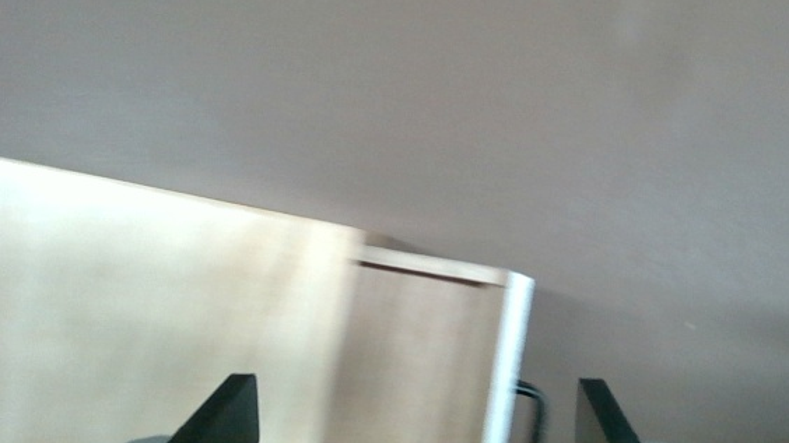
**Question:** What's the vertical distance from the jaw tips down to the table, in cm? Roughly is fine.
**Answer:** ~36 centimeters

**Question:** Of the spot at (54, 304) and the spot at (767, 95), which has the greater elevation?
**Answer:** The spot at (54, 304)

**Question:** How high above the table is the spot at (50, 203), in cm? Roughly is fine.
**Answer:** ~21 centimeters

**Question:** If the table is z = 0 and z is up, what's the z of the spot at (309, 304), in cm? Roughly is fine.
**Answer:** ~21 centimeters

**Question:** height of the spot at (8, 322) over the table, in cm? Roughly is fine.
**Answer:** ~21 centimeters

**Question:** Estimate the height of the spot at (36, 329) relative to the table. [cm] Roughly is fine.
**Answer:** ~21 centimeters

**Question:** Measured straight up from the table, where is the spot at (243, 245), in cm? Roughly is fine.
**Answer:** ~21 centimeters

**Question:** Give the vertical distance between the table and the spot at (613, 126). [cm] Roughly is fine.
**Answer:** ~0 centimeters

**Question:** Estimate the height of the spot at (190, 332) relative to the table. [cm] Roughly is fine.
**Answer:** ~21 centimeters

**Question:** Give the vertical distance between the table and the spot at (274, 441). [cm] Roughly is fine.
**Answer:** ~21 centimeters

